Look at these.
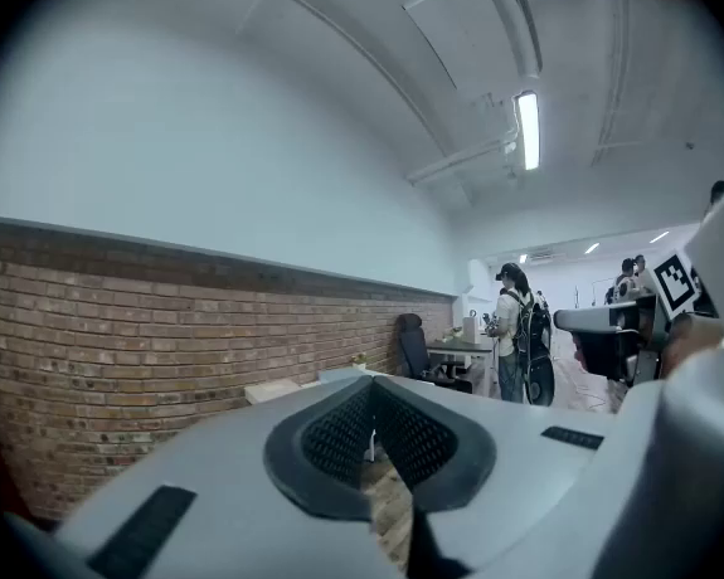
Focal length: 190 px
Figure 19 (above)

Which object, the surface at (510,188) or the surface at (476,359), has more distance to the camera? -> Out of the surface at (510,188) and the surface at (476,359), the one further from the camera is the surface at (476,359).
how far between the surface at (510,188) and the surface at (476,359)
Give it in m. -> Measured in 3D, the distance from the surface at (510,188) to the surface at (476,359) is 3.34 m.
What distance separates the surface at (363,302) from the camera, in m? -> Looking through the camera, the surface at (363,302) is about 1.52 m away.
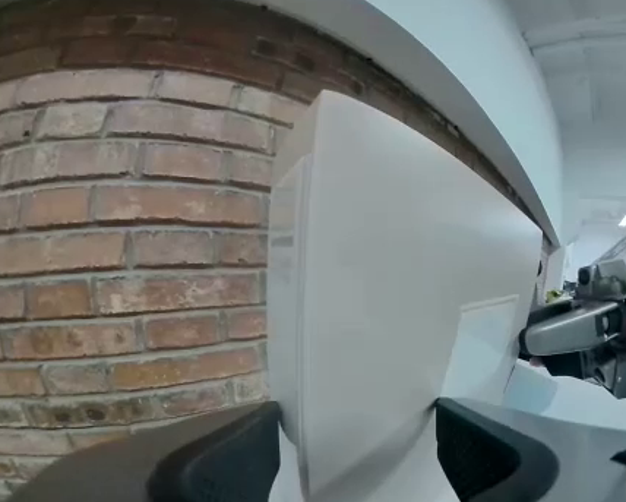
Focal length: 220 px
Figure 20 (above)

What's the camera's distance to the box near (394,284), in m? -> The box near (394,284) sits 0.06 m from the camera.
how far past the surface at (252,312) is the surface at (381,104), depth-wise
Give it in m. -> How much farther the surface at (381,104) is than the surface at (252,312) from the camera: 0.11 m.
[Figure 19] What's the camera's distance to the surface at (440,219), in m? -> From the lens, the surface at (440,219) is about 2.87 m away.
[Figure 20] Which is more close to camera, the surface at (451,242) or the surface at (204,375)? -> Weighing the surface at (451,242) against the surface at (204,375) for camera distance, the nearer is the surface at (451,242).
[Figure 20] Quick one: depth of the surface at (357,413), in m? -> The depth of the surface at (357,413) is 0.06 m.
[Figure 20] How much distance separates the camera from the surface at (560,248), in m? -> Relative to the camera, the surface at (560,248) sits at a depth of 1.66 m.
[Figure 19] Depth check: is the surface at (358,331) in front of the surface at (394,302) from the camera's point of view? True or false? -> True
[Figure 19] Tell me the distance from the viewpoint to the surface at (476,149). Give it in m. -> The distance between the lens and the surface at (476,149) is 1.48 m.
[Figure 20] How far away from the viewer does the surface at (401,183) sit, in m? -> The surface at (401,183) appears at a camera distance of 0.06 m.
